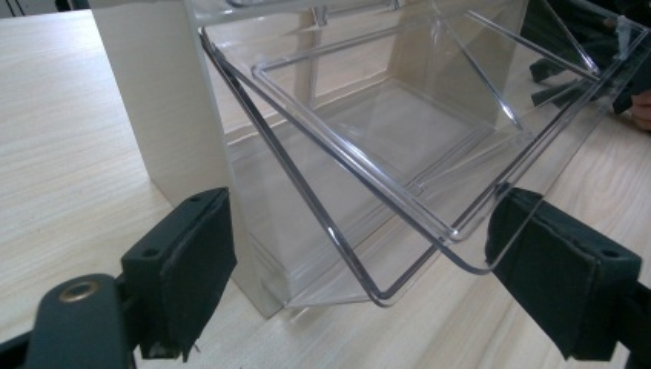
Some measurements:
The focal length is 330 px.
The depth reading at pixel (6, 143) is 22.2 centimetres.
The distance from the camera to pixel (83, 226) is 18.4 centimetres.
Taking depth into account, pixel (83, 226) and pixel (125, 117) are 10.7 centimetres apart.
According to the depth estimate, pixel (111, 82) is 28.9 centimetres from the camera.
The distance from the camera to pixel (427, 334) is 16.5 centimetres.
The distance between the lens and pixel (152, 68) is 12.4 centimetres.
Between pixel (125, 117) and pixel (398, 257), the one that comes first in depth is pixel (398, 257).
